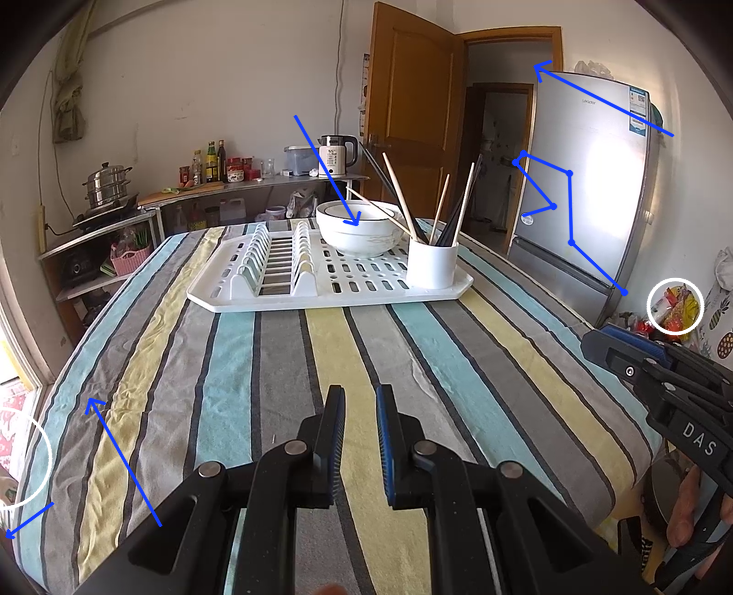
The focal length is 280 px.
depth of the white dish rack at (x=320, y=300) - 322mm
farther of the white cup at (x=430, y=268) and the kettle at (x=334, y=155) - the kettle
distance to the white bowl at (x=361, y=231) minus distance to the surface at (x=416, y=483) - 330mm
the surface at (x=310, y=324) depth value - 303mm
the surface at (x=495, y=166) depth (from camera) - 3140mm
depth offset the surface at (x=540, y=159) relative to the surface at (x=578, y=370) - 535mm
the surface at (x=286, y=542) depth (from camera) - 47mm
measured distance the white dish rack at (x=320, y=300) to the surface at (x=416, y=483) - 272mm
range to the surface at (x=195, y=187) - 1084mm
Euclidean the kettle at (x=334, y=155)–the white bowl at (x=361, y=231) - 1140mm
